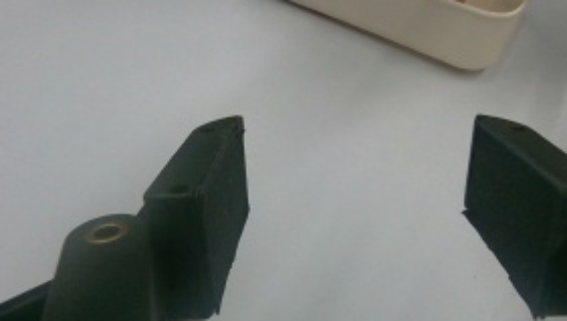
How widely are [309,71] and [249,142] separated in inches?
3.01

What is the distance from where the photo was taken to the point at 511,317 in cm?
19.1

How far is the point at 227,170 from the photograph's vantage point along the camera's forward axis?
0.092 m

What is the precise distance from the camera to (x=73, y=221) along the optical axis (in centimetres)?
22.3

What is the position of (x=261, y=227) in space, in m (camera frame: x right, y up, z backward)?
(-0.011, -0.033, -0.222)

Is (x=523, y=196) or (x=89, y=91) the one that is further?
(x=89, y=91)

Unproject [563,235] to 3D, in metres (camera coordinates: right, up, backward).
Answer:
(0.049, -0.013, -0.072)

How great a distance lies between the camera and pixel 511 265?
84mm

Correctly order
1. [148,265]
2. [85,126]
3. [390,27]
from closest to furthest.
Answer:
[148,265], [85,126], [390,27]

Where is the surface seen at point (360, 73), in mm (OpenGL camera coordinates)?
(54, 60, -301)

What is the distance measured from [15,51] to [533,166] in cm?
32.8

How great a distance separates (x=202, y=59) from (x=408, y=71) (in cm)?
14.3

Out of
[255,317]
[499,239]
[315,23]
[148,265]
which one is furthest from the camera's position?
[315,23]

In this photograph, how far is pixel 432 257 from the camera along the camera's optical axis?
0.211 meters

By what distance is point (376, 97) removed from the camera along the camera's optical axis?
0.939ft

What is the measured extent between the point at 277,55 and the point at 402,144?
11.2 centimetres

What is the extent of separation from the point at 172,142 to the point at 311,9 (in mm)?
160

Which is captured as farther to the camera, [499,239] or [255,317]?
[255,317]

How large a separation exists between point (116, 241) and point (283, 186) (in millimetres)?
167

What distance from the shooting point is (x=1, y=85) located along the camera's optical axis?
11.22 inches

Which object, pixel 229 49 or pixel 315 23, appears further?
pixel 315 23

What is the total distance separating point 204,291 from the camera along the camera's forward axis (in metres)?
0.081

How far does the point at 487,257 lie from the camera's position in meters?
0.211
